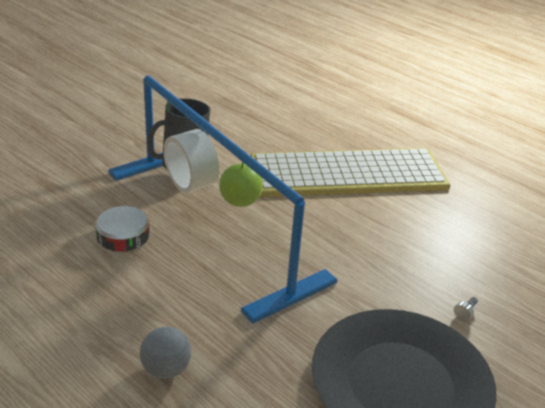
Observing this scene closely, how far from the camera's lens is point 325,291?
1100mm

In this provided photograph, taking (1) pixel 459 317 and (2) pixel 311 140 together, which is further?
(2) pixel 311 140

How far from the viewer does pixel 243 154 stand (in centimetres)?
105.7

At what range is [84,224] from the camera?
3.927ft

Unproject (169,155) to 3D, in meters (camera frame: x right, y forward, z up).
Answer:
(-0.168, 1.172, 0.079)

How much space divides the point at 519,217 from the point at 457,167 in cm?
17.3

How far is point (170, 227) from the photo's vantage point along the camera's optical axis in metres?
1.205

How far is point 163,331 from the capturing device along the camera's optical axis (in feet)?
3.029

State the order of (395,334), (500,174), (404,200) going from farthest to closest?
1. (500,174)
2. (404,200)
3. (395,334)

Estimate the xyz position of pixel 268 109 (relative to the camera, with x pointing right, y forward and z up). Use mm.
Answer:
(-8, 1558, 205)

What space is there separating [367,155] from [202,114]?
0.336 m

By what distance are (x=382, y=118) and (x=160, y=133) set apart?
1.561 ft

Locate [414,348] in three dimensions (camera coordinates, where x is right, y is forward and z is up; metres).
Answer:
(0.198, 1.011, -0.202)

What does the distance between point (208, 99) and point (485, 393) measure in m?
0.902

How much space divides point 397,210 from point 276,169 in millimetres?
234

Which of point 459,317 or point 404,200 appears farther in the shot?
point 404,200

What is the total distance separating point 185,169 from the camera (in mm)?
1189

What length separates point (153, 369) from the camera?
0.911 meters

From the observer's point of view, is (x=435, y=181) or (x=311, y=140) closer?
(x=435, y=181)

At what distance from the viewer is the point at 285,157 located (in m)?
1.377

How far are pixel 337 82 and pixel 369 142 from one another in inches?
10.52

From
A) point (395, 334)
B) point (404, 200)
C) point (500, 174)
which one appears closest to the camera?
point (395, 334)

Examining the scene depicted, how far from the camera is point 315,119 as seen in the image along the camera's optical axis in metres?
1.534
